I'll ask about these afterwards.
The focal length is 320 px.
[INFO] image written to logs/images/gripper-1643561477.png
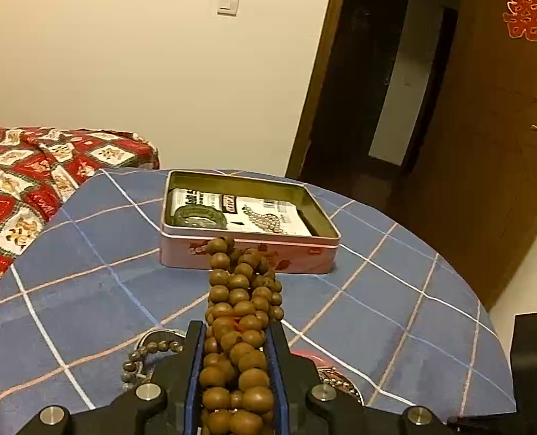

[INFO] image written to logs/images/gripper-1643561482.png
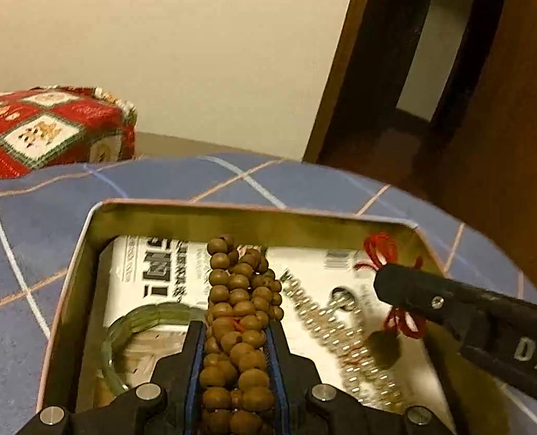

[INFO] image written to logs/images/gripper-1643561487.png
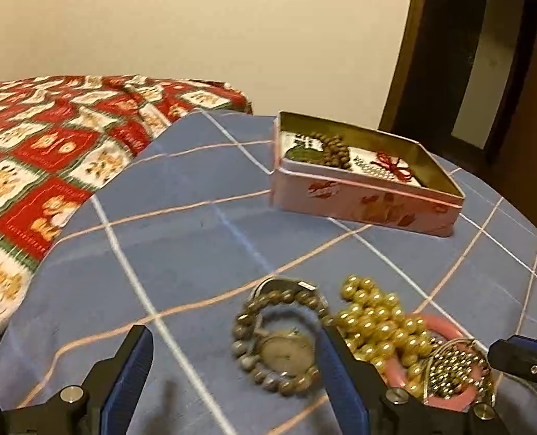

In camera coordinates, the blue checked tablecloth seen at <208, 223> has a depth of twenty-five centimetres.
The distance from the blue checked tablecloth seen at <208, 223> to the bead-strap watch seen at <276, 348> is thirteen centimetres.
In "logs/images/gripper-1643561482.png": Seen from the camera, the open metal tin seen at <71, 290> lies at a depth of eleven centimetres.
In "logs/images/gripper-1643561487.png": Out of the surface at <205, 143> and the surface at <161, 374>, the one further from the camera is the surface at <205, 143>.
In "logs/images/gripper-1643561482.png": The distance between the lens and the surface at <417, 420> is six centimetres.
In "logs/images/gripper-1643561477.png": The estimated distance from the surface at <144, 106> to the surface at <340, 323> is one hundred forty-six centimetres.
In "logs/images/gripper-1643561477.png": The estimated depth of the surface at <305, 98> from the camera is one hundred forty-seven centimetres.
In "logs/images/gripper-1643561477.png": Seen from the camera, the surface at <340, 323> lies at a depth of thirty centimetres.
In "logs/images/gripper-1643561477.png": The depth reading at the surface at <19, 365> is sixteen centimetres.
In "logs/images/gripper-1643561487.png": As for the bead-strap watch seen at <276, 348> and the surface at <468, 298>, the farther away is the surface at <468, 298>.
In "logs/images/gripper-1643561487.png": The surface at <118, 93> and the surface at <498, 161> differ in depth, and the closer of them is the surface at <118, 93>.
